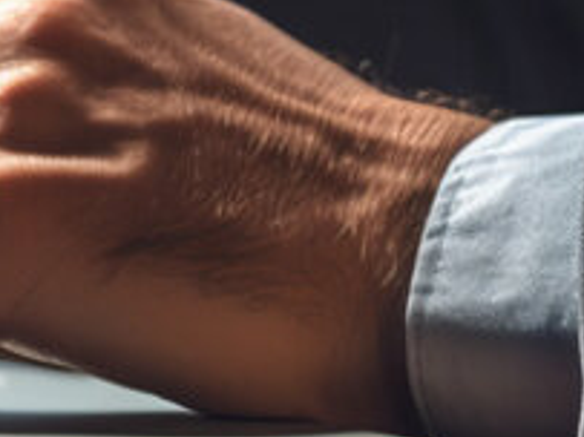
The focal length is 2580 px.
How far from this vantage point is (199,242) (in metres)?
0.63

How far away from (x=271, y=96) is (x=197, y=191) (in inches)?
1.8

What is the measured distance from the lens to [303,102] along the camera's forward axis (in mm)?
670

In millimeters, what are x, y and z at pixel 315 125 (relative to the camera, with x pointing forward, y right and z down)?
(664, 6, -24)

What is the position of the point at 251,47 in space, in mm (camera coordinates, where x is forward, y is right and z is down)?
(690, -11, -46)

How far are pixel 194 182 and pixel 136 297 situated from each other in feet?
0.12

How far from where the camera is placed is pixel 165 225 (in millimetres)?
631

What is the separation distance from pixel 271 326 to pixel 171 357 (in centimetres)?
3

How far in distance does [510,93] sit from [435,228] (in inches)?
25.9

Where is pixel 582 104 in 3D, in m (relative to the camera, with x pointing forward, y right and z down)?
(1.33, 0.15, -0.06)

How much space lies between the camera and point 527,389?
610mm

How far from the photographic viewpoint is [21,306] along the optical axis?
624 millimetres

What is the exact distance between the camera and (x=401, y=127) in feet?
2.22

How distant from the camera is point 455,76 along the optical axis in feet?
3.98

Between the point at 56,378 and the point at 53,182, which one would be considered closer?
the point at 53,182

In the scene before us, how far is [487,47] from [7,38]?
2.12 ft

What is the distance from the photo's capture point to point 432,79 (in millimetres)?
1106

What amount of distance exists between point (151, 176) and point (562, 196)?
10cm

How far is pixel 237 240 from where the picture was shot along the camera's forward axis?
0.64 m
